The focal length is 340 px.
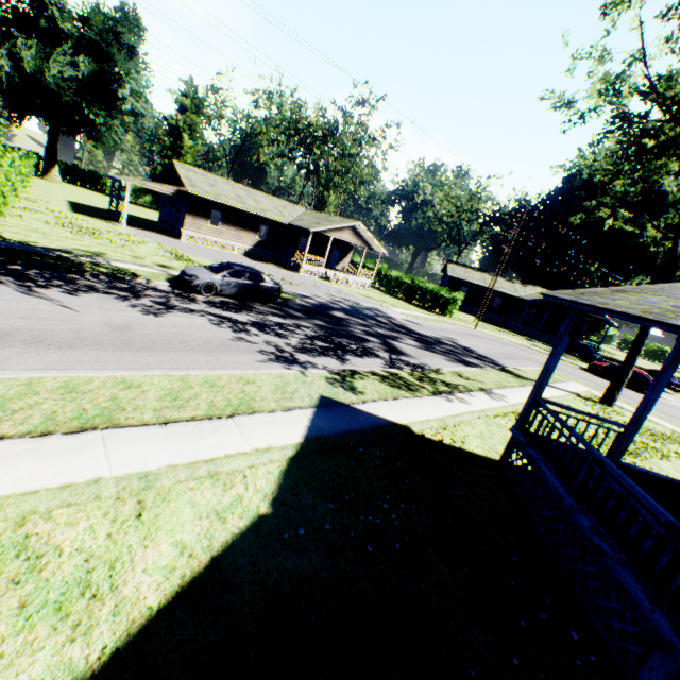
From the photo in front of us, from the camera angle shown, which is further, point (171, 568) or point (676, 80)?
point (676, 80)

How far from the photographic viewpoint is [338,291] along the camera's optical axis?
3095cm

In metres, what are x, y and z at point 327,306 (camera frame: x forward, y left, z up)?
(22.48, 0.81, 2.21)

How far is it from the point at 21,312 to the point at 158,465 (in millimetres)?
7123

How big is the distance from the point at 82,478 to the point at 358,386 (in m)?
7.45

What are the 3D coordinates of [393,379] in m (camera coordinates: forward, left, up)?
(12.47, -1.97, -1.46)

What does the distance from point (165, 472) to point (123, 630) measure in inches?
84.1

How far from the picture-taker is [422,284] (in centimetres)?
3988

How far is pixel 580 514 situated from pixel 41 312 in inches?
523

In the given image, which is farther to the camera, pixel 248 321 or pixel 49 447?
pixel 248 321

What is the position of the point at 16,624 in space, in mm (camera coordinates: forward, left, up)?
(3174, 3020, -2653)

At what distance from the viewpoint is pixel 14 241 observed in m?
15.0

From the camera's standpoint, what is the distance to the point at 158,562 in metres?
4.07

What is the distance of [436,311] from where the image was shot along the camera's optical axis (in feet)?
130

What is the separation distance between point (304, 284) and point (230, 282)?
13064mm

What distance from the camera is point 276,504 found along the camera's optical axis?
5.46 m

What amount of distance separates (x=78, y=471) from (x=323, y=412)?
498 cm

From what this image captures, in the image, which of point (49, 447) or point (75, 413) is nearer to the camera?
point (49, 447)

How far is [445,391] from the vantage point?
12992 millimetres

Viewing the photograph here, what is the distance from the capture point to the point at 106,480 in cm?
480

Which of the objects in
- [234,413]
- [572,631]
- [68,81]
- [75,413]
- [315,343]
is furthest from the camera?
[68,81]

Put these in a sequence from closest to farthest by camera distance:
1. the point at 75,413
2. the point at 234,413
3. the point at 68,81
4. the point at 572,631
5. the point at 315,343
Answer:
1. the point at 572,631
2. the point at 75,413
3. the point at 234,413
4. the point at 315,343
5. the point at 68,81

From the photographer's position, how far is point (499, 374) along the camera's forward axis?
727 inches
